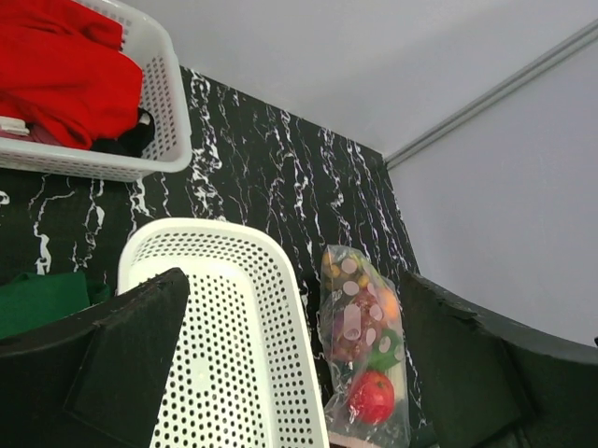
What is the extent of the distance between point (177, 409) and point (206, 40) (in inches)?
23.71

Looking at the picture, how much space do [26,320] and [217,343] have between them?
0.721 feet

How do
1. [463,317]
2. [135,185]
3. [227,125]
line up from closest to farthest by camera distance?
[463,317] < [135,185] < [227,125]

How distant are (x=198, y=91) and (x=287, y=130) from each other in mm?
212

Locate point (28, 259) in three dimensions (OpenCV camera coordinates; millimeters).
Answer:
(-298, 36, 395)

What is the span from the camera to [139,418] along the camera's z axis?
4.08 inches

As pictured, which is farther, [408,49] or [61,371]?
[408,49]

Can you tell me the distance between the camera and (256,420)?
0.48 metres

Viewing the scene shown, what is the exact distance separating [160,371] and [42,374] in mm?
56

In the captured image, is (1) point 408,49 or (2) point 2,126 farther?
(1) point 408,49

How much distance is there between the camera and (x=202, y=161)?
61.4 cm

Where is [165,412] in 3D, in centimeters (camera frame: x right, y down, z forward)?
(-15.8, 21.7, 42.3)

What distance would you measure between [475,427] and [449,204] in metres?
0.96

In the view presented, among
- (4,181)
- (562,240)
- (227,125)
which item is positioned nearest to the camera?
(4,181)

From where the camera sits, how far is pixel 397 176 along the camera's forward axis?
3.579ft

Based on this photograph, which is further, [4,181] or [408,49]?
[408,49]

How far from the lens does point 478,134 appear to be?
938mm

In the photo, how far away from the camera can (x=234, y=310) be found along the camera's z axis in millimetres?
531

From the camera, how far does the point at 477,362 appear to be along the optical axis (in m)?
0.09

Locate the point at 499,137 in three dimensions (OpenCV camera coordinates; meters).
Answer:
(0.495, -0.224, 0.898)

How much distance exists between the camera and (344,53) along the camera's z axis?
2.423 ft

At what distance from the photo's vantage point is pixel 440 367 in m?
0.11

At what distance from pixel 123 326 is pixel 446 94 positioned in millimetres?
981
